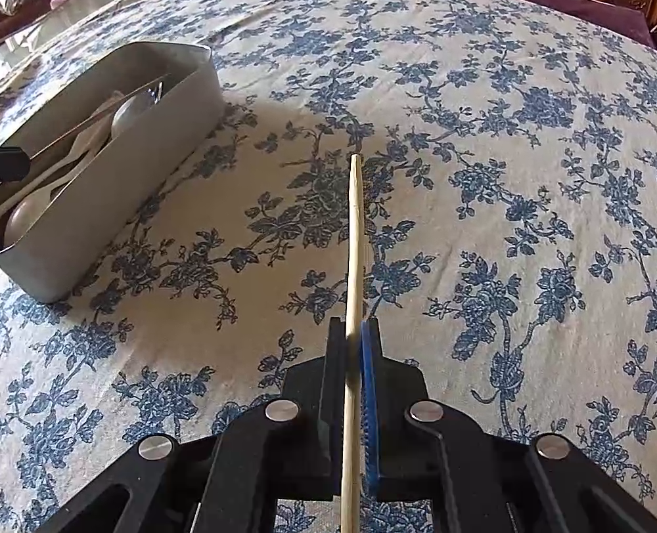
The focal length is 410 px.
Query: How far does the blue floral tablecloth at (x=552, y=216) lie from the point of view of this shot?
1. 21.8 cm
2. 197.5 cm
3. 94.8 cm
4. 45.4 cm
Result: 1
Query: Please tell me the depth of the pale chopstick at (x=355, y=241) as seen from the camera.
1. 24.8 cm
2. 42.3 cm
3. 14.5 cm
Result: 3
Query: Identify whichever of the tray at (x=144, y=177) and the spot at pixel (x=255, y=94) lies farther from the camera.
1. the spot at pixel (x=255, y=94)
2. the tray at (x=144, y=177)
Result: 1
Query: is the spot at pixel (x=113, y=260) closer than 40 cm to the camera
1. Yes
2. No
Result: 1
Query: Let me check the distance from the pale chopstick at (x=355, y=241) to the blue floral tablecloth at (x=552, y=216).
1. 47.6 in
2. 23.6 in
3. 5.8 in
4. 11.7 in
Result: 3
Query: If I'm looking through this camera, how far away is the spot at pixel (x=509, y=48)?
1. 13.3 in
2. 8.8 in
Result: 1
